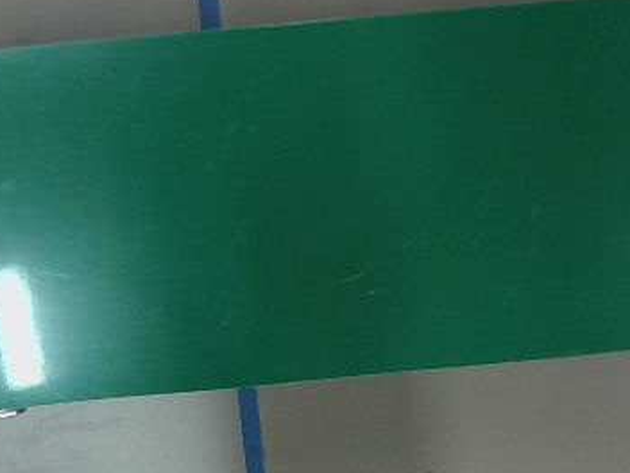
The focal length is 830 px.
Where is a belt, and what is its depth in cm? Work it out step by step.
Pixel: (249, 210)
Edge pixels: (248, 30), (289, 382)
Apparent size = √((289 - 248)² + (382 - 30)²) = 354 px
Physical size ≈ 14.9 cm
Distance = focal length × physical size / apparent size = 830 × 14.9 / 354 = 34.9 cm
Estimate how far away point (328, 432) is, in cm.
43.7
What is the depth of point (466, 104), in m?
0.348
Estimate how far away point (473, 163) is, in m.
0.351
